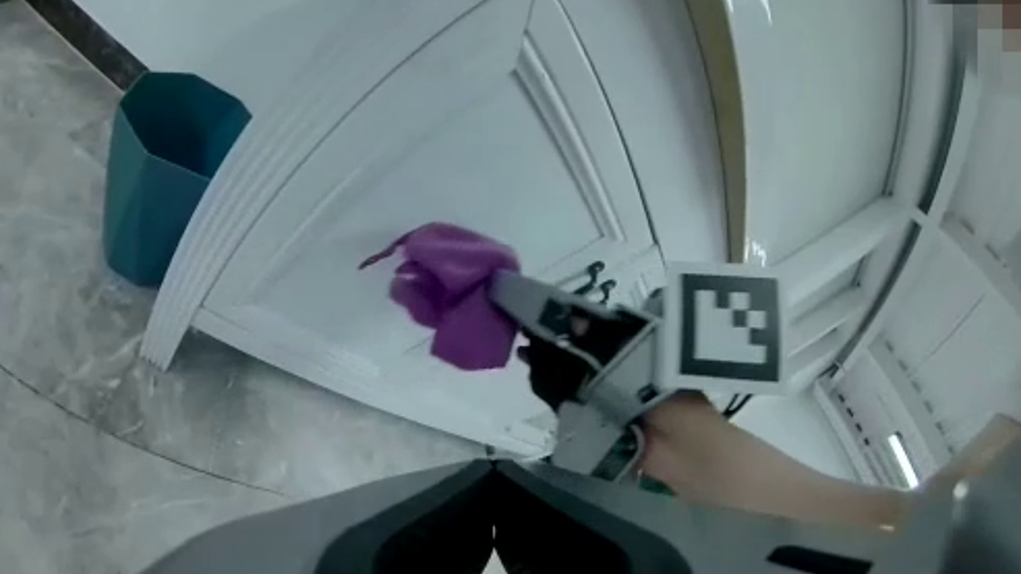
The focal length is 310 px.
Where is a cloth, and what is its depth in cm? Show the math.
Location: (440, 282)
Edge pixels: (413, 233), (512, 349)
Span in the image = √((512 - 413)² + (349 - 233)²) = 153 px
Actual span ≈ 11.8 cm
Depth = focal length × actual span / span in the image = 310 × 11.8 / 153 = 23.9 cm
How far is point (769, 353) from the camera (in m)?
0.11
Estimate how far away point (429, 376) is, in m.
0.46
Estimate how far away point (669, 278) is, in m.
0.14
